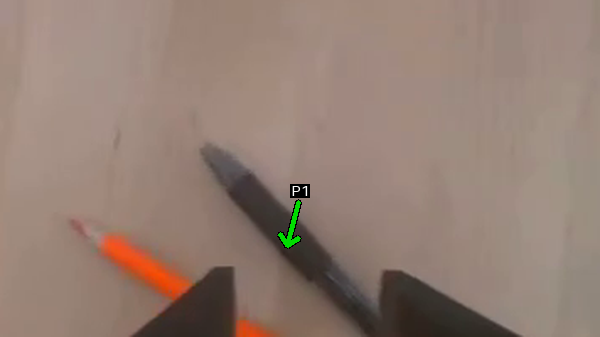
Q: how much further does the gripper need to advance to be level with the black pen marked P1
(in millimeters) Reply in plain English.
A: Approx. 68 mm.
